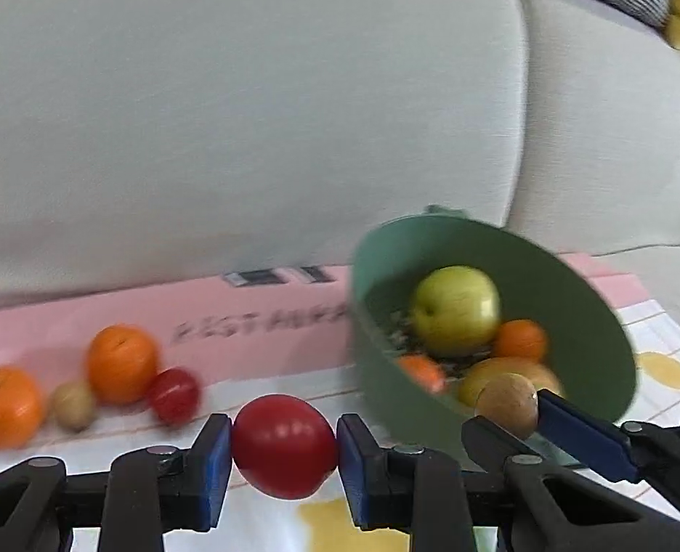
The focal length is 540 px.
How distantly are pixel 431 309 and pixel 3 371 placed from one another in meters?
0.271

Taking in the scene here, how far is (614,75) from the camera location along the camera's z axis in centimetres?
55.0

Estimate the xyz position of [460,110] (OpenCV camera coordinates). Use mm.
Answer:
(110, -150, 468)

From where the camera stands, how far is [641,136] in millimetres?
598

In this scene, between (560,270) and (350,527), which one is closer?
(350,527)

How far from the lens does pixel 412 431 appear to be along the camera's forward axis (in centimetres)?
28.1

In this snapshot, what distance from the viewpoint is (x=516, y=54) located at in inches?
19.08

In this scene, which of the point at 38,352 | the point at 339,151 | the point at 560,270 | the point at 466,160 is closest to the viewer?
the point at 38,352

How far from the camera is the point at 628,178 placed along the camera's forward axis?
0.610 m

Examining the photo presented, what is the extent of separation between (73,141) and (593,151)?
0.529 metres

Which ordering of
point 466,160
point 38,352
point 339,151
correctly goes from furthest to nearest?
point 466,160, point 339,151, point 38,352

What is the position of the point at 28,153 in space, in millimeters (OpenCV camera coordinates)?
(-212, -87, 322)

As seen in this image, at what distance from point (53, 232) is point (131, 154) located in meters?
0.081

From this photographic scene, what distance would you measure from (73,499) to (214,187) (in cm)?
33.3

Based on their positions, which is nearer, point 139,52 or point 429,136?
point 139,52

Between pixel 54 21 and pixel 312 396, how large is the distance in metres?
0.308

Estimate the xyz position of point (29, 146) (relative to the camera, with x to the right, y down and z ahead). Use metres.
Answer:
(-0.211, -0.092, 0.321)

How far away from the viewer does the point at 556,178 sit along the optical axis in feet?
1.817

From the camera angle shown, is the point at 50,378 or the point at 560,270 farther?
the point at 560,270

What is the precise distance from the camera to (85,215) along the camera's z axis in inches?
14.04

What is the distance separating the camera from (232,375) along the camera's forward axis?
33.4 cm

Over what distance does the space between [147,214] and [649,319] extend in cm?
48.6

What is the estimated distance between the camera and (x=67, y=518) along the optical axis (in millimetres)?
82
